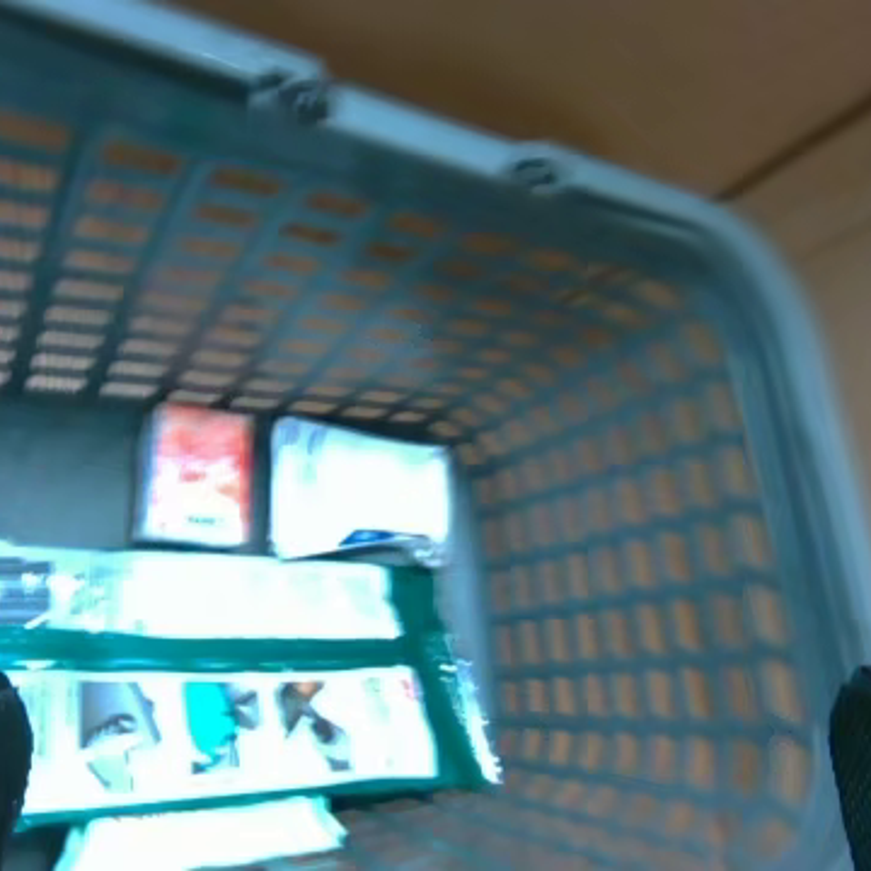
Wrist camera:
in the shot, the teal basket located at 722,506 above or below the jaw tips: Above
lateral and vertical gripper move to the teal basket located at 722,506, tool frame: 14 cm to the right; 13 cm down
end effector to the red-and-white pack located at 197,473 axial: 30 cm
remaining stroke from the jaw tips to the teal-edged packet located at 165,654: 22 cm
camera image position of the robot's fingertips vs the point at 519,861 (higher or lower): Higher
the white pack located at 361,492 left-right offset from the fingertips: 5 cm to the left
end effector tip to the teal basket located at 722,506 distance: 33 cm
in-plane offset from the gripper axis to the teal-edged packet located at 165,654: 13 cm to the left; 19 cm down
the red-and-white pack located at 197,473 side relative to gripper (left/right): Left
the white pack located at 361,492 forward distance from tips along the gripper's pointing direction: 35 cm
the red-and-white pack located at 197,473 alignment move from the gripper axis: 13 cm to the left; 13 cm down
